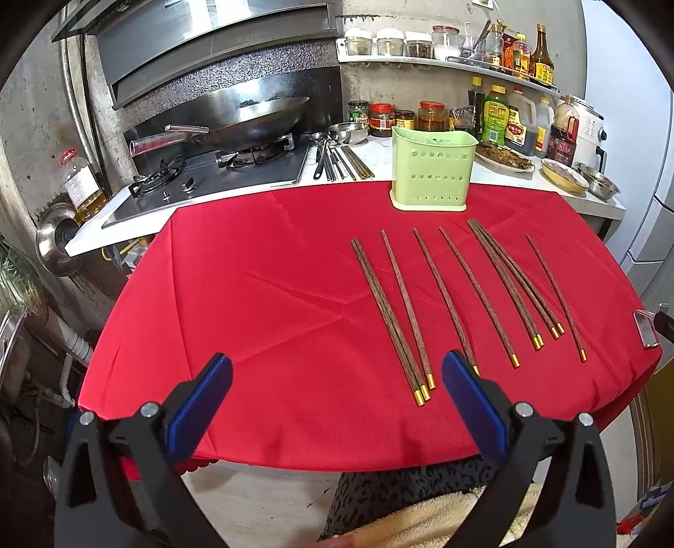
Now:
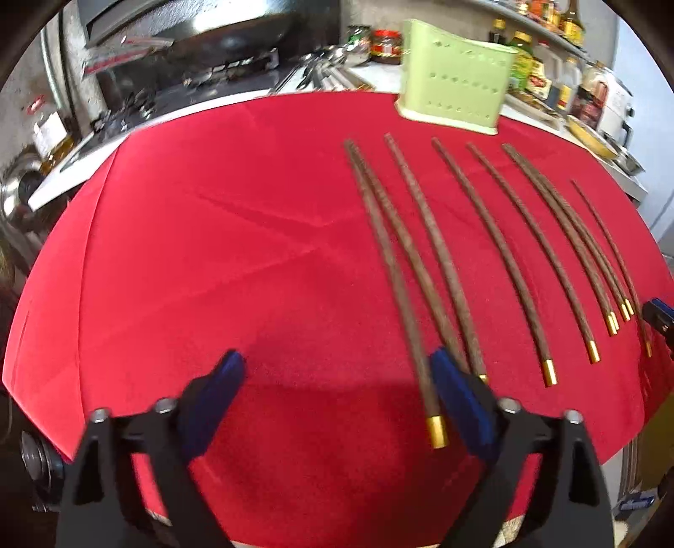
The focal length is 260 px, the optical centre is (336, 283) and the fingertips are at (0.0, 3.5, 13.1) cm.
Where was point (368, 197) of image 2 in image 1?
[371, 284]
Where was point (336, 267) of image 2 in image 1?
[356, 328]
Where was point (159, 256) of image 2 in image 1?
[243, 321]
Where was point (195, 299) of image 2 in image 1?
[275, 348]
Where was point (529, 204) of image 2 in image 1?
[477, 271]
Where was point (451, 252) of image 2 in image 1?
[421, 317]
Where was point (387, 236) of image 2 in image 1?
[385, 309]
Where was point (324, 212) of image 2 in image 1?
[345, 293]
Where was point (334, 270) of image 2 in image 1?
[355, 330]
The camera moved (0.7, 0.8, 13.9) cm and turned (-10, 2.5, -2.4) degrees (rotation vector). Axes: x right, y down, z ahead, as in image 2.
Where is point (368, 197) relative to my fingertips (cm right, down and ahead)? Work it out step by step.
Same point in image 1: (371, 284)
Lens distortion: too large to triangulate
Depth ≈ 17.8 cm
Right of the camera ≈ 2.3 cm
Down from the camera ≈ -6.2 cm
From the fingertips = (right, down, depth) − fingertips = (2.3, -6.2, 17.8) − (0.0, 3.5, 13.1) = (2.3, -9.7, 4.7) cm
Would the fingertips close on that exact spot? no
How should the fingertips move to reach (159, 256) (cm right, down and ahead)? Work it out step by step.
Same point in image 1: (243, 321)
Lens distortion: too large to triangulate
Depth ≈ 15.8 cm
Right of the camera ≈ -13.0 cm
Down from the camera ≈ -2.0 cm
From the fingertips = (right, down, depth) − fingertips = (-13.0, -2.0, 15.8) − (0.0, 3.5, 13.1) = (-13.0, -5.5, 2.7) cm
Would the fingertips close on that exact spot? no
